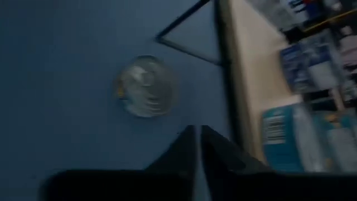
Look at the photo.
true distance the blue label located at (277, 137) to pixel (9, 150) - 247 mm.
distance from camera to the blue label located at (277, 137) - 169 mm.
pixel (44, 45) → pixel (59, 102) length - 66 mm.
pixel (44, 45) z-depth - 202 mm.
depth at pixel (202, 81) - 381 mm.
distance camera to pixel (96, 90) - 228 mm.
pixel (232, 150) distance from lens - 73 mm.
